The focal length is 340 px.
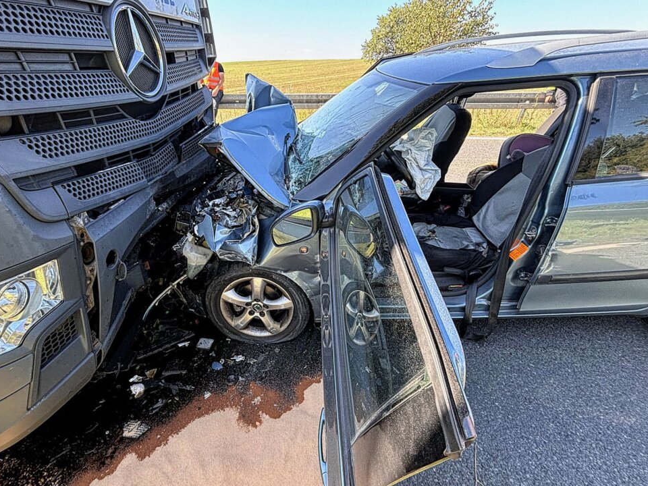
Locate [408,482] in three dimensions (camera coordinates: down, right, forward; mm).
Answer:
(1035, 361, 1492)

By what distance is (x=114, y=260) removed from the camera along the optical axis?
1633 millimetres

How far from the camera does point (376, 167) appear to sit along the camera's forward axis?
1555 mm

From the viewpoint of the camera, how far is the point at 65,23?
144cm

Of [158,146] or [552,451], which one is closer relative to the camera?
[552,451]

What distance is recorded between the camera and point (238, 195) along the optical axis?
2.11 meters

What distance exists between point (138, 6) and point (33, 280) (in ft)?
5.23

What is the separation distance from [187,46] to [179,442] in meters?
2.65

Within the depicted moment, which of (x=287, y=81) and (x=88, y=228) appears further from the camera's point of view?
(x=287, y=81)

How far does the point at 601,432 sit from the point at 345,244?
166 centimetres

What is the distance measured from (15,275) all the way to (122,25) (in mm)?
1395

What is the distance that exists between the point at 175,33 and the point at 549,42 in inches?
94.6

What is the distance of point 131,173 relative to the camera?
1815 millimetres

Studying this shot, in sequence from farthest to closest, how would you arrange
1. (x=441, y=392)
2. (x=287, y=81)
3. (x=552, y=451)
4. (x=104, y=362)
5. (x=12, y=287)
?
(x=287, y=81) > (x=104, y=362) > (x=552, y=451) > (x=12, y=287) > (x=441, y=392)

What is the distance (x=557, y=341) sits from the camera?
2338 millimetres

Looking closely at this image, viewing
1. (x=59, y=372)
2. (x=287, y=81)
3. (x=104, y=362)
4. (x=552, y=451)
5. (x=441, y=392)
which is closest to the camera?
(x=441, y=392)

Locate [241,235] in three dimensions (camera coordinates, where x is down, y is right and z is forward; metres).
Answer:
(-0.04, -0.47, 1.94)

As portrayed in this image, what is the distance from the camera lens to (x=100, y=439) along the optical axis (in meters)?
1.74

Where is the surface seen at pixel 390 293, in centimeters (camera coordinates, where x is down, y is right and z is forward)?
(15, 20, 103)

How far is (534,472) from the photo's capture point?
5.38 ft

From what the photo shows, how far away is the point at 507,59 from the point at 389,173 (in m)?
1.04

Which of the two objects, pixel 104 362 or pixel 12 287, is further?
pixel 104 362

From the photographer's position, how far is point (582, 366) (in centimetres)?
216
